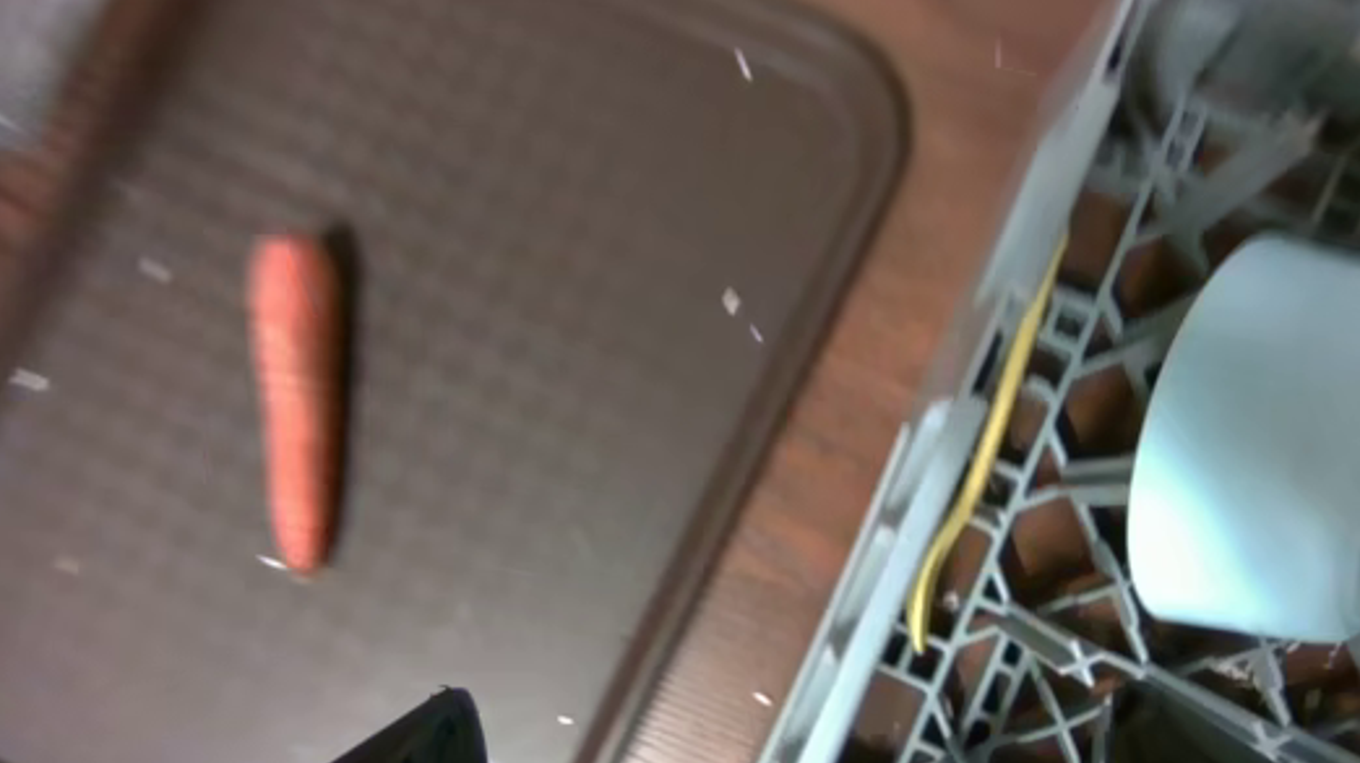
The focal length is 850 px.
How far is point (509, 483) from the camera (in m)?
0.329
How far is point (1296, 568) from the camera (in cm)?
20.7
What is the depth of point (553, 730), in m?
0.322
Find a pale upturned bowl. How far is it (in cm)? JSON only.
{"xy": [1296, 438], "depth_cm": 20.1}
